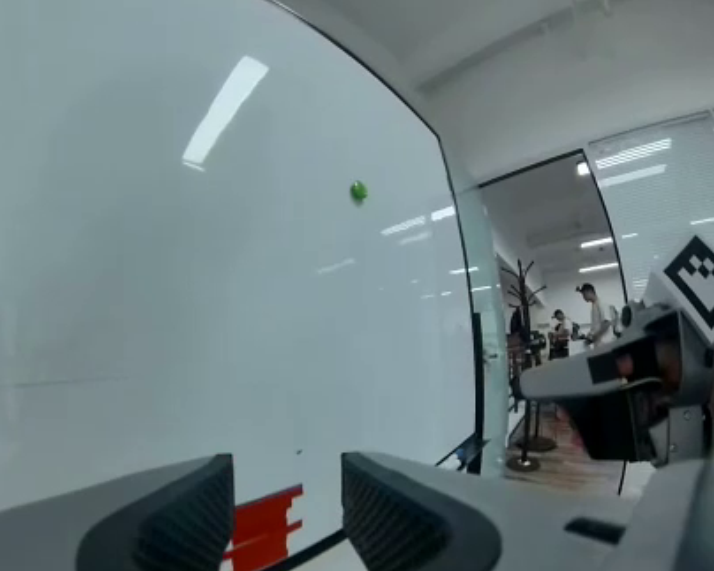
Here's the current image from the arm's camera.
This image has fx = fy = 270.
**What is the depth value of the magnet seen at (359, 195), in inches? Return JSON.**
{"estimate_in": 15.9}

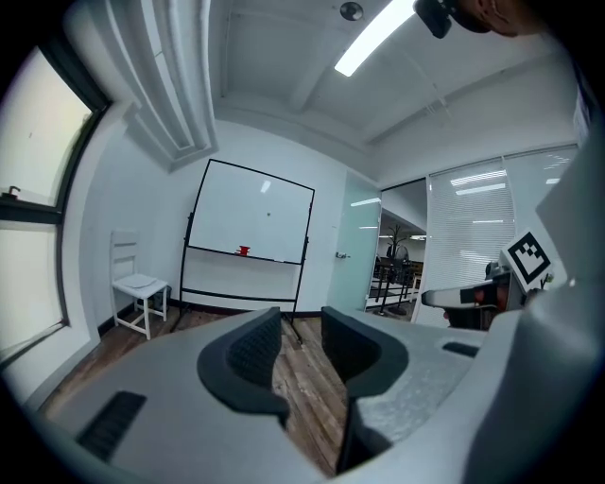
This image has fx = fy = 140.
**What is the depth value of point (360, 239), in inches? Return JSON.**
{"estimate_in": 89.7}

